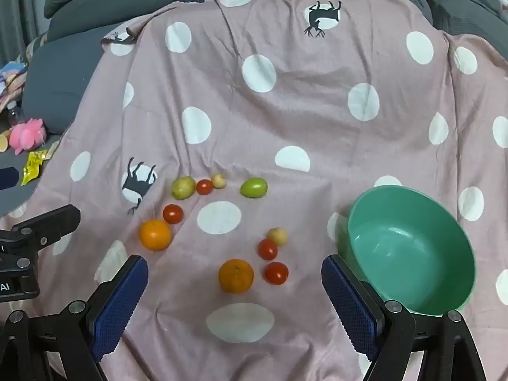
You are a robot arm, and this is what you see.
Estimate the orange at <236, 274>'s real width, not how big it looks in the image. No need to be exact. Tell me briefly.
Looks like 4 centimeters.

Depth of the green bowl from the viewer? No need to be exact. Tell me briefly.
It's roughly 31 centimeters from the lens.

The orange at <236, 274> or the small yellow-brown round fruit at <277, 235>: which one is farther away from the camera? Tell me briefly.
That would be the small yellow-brown round fruit.

